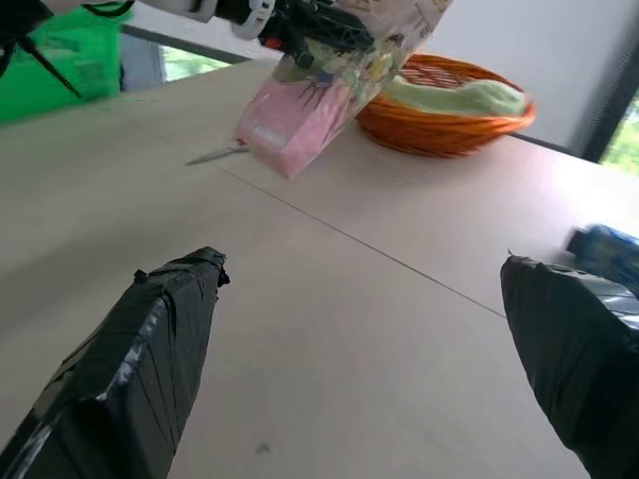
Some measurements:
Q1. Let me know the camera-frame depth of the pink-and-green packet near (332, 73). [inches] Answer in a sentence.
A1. Seen from the camera, the pink-and-green packet near (332, 73) lies at a depth of 12.6 in.

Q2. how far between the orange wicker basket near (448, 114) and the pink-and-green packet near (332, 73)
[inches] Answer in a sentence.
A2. The distance from the orange wicker basket near (448, 114) to the pink-and-green packet near (332, 73) is 7.8 in.

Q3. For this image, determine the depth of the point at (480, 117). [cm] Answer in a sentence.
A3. The camera sees the point at (480, 117) at a depth of 46.9 cm.

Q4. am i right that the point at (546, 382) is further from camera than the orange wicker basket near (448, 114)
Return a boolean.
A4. False

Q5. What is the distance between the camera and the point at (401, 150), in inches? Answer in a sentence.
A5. The point at (401, 150) is at a depth of 21.6 in.

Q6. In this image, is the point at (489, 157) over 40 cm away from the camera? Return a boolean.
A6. True

